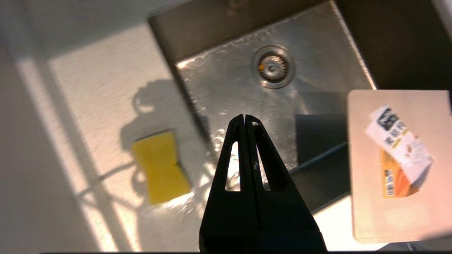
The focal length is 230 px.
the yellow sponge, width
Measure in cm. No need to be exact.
5
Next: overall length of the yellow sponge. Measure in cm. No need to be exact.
10
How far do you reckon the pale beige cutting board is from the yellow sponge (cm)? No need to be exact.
38
